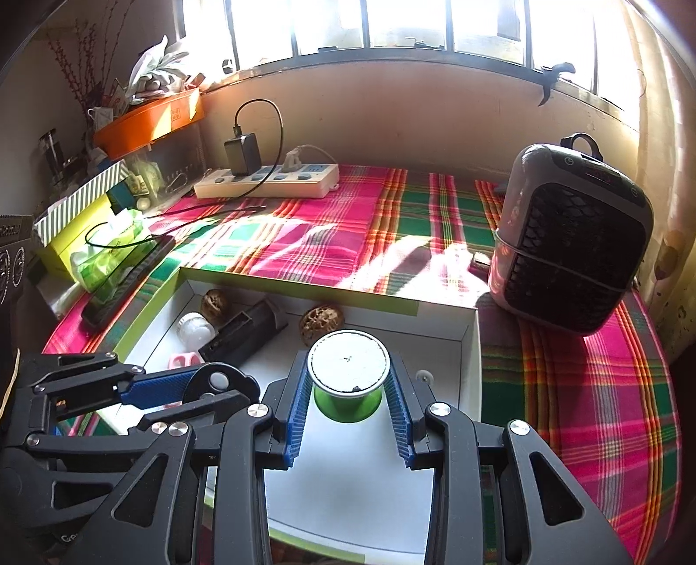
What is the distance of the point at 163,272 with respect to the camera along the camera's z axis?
26.3cm

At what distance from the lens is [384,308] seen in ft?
0.56

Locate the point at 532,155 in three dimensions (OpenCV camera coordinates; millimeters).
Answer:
(113, -79, 123)

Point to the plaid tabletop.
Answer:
(588,392)

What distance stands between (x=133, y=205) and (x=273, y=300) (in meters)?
0.54

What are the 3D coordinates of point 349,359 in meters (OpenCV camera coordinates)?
(0.001, 0.032, 0.108)

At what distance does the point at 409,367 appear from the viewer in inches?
6.45

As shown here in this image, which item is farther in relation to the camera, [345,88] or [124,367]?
[345,88]

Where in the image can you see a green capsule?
[347, 402]

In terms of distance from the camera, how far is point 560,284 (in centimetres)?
14.0

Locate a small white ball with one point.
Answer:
[423, 376]

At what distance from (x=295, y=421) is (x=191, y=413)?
5.1cm

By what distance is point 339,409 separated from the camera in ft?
0.36

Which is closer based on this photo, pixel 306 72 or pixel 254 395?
pixel 254 395

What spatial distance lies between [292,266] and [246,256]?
0.194ft

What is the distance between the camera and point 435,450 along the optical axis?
0.207 feet

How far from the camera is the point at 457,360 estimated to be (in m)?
0.16

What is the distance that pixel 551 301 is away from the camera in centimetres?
15.0

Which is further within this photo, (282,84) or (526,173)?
(282,84)

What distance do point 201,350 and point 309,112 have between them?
45.6 cm
